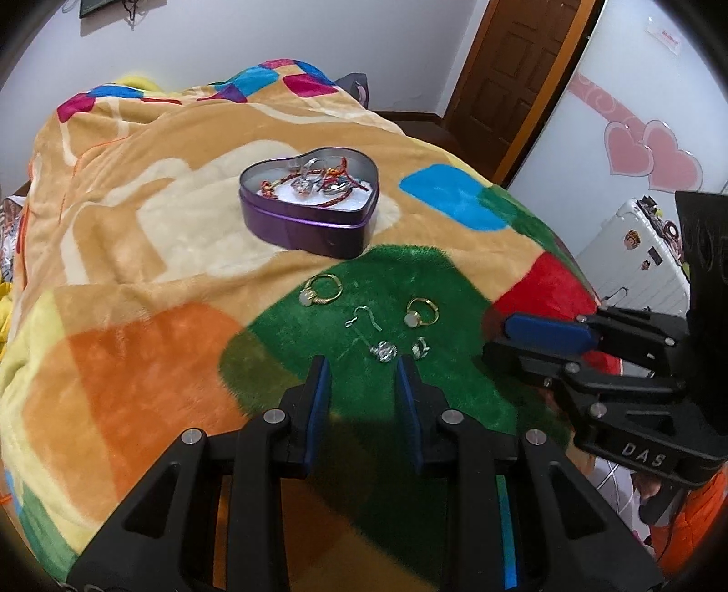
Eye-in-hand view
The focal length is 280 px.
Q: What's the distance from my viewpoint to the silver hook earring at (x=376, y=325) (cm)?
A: Roughly 14.7 cm
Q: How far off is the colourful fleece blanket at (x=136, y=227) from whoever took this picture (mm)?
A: Roughly 151 mm
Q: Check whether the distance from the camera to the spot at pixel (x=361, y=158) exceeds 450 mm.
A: No
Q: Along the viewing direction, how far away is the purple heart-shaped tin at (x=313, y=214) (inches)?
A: Roughly 6.0 in
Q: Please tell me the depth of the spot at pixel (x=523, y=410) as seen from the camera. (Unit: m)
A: Roughly 0.128 m
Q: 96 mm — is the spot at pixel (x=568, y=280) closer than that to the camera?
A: No
